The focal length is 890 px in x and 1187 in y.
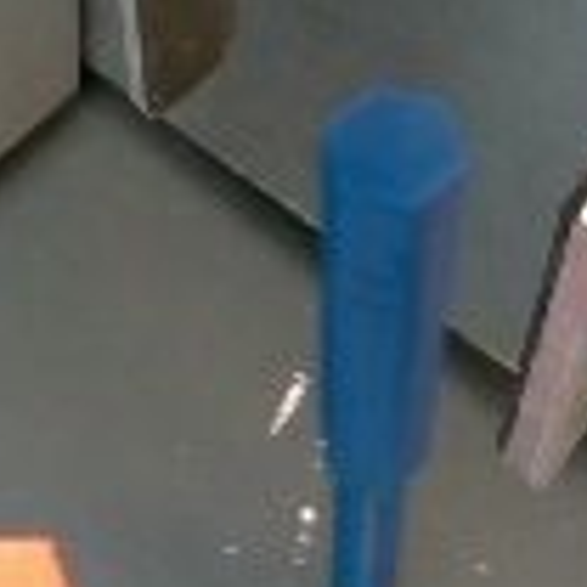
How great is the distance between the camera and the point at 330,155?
136mm

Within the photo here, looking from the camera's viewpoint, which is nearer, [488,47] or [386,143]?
[386,143]

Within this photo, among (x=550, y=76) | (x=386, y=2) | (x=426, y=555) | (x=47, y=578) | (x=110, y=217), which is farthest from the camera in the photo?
(x=110, y=217)

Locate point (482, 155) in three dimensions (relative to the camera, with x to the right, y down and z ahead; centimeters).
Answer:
(5.1, -2.8, 24.2)

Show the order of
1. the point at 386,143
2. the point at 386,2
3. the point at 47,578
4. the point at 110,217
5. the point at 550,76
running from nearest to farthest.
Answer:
the point at 47,578
the point at 386,143
the point at 550,76
the point at 386,2
the point at 110,217

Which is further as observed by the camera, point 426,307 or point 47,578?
point 426,307

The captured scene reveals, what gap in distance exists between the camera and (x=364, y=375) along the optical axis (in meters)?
0.150

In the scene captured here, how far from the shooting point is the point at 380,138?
136 millimetres

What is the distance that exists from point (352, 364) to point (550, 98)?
11.2cm

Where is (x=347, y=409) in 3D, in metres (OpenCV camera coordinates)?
(0.010, 0.016, 0.157)

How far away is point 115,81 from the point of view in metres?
0.307

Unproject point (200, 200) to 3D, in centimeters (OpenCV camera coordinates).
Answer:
(-3.0, -2.2, 28.5)

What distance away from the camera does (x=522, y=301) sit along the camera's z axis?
0.235 m

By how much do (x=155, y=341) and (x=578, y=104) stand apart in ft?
0.405

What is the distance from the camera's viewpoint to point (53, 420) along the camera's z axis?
23.7 cm

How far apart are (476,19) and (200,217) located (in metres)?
0.094

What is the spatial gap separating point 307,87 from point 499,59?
0.189 ft

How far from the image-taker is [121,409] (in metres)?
0.239

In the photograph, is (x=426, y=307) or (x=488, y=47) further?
(x=488, y=47)

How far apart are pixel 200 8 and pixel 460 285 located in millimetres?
105

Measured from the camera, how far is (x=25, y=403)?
9.47 inches

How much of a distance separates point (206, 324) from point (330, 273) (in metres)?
0.115

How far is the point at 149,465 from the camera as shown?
22.9 cm
